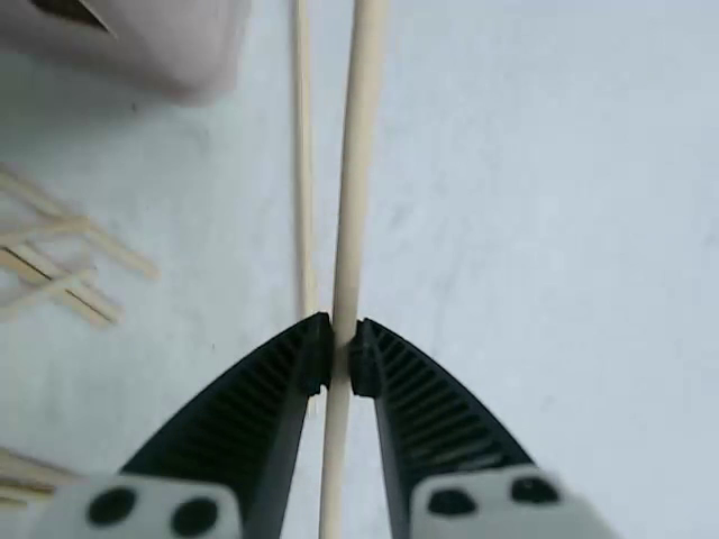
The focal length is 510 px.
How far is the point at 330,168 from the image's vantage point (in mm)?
232

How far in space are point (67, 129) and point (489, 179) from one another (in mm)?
187

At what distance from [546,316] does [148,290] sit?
0.19m

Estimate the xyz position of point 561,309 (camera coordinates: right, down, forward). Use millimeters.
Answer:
(105, 24, 259)

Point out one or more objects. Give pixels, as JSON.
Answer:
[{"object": "basket", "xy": [169, 45]}]

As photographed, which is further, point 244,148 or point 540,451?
point 540,451

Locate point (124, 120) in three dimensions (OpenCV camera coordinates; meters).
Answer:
(-0.096, -0.059, 0.215)

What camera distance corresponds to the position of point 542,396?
0.859ft

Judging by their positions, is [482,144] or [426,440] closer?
[426,440]

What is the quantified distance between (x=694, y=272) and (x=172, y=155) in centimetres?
26.9

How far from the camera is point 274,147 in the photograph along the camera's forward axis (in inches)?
8.93

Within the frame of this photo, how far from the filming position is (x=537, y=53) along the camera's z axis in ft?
0.80

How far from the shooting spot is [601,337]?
265 mm

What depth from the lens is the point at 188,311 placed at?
0.744ft

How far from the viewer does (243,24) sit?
0.720ft

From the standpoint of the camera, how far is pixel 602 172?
0.842 feet

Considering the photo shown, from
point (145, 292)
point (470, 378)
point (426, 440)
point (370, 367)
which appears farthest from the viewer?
point (470, 378)

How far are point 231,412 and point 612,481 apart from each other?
25.5 centimetres
